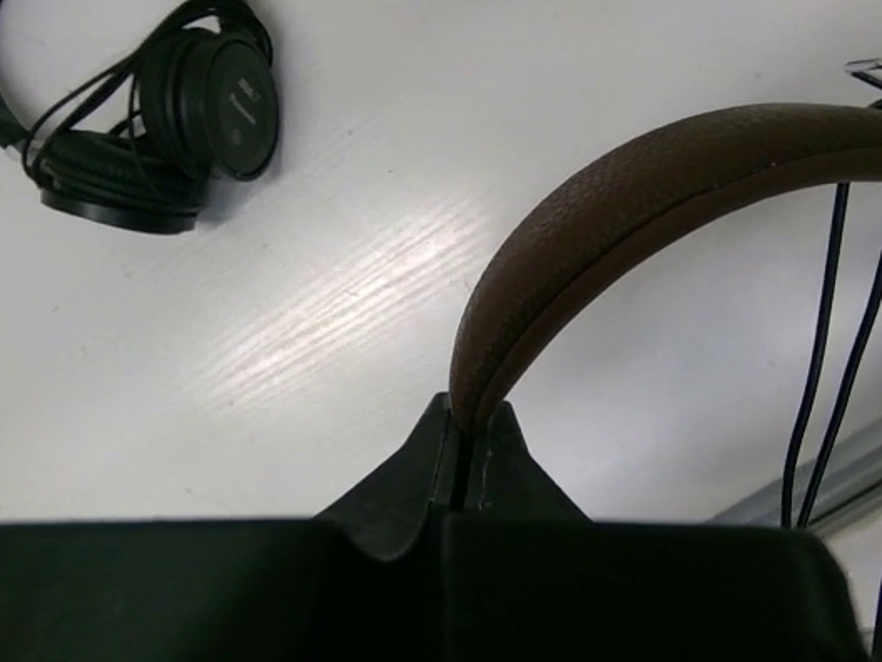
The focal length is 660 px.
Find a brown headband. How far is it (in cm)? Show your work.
Pixel: (704, 168)
Edge pixels: (457, 339), (876, 110)
Size in the image = √((876 − 457)² + (339 − 110)²) = 477 px
Physical size ≈ 8.6 cm
Depth = focal length × physical size / size in the image = 660 × 8.6 / 477 = 11.9 cm
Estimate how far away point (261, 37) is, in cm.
31.5
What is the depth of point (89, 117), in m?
0.312
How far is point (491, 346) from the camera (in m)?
0.114
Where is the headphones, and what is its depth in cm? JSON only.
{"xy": [202, 84], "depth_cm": 27.8}
